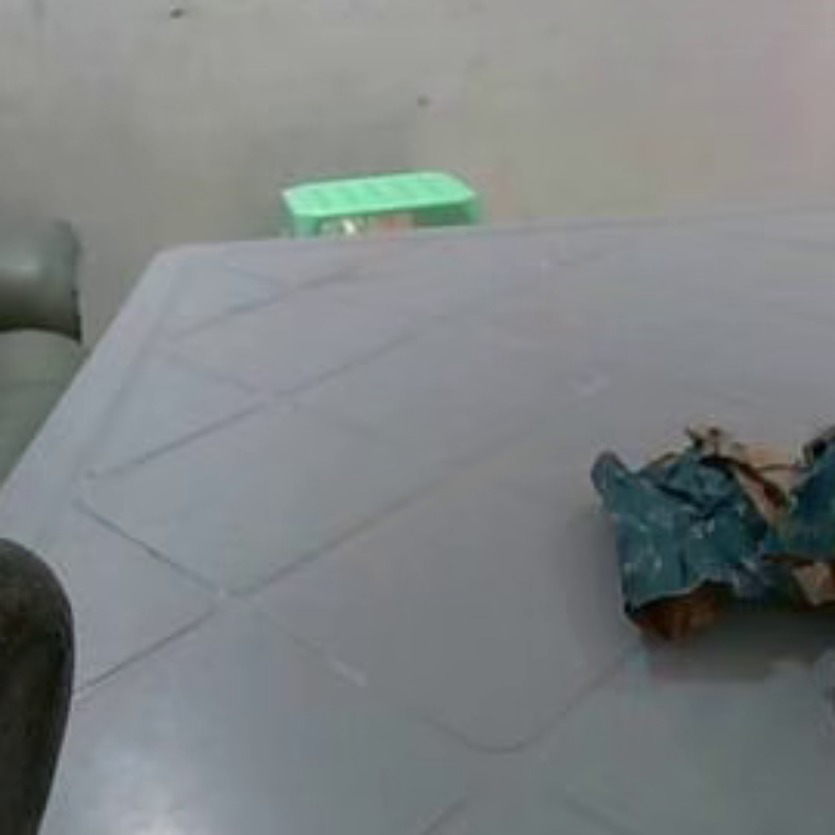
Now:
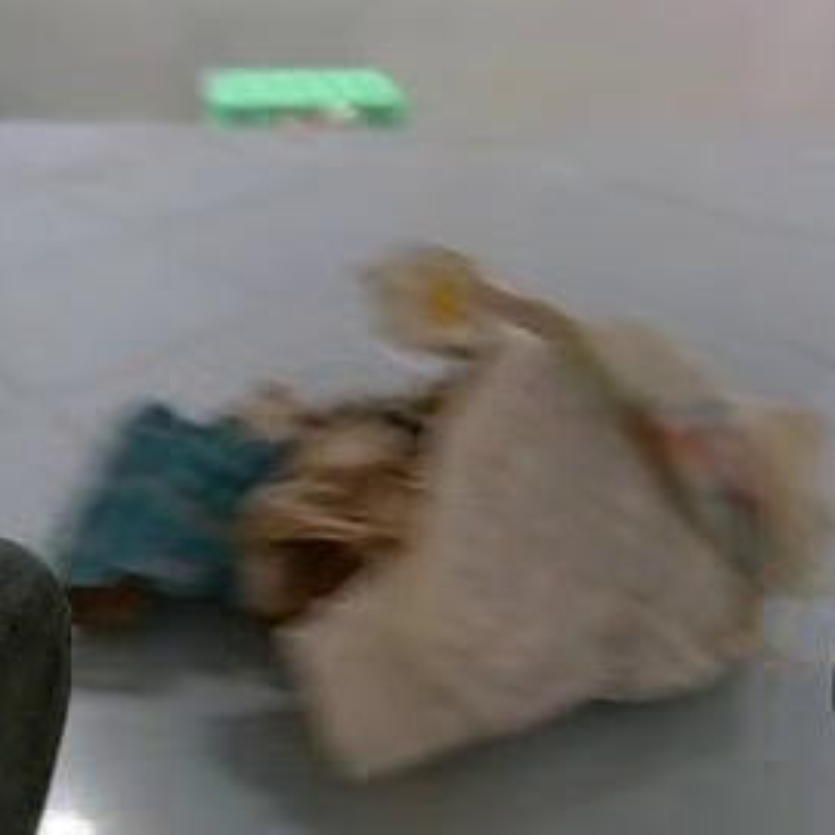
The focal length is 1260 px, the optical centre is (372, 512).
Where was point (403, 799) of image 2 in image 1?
out of view
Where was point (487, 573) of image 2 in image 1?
out of view
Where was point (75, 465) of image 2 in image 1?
[556, 519]
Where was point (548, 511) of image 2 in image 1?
out of view
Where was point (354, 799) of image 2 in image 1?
out of view
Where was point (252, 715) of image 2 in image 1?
out of view
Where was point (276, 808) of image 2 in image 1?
out of view
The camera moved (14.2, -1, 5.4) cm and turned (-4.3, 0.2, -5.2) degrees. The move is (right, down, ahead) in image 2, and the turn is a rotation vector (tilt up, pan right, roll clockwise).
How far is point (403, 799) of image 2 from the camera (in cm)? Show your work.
In image 1: out of view, so can't triangulate
Depth by eye ≈ 22.9 cm
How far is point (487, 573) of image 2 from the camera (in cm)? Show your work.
In image 1: out of view, so can't triangulate
Depth by eye ≈ 21.8 cm
